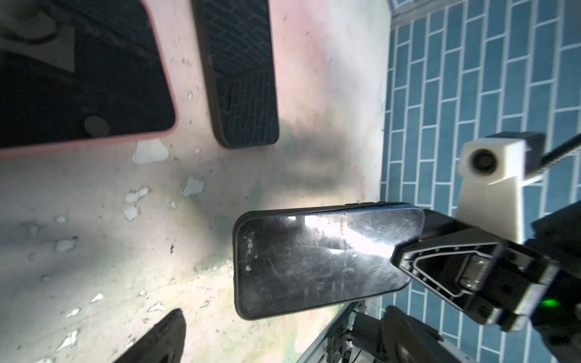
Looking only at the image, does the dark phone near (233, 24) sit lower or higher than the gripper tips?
Higher
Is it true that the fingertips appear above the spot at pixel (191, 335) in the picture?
Yes
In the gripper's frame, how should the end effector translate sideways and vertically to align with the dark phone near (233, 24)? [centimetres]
Left by 3.6 centimetres, up by 13.0 centimetres
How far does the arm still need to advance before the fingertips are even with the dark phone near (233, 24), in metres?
Around 0.137 metres
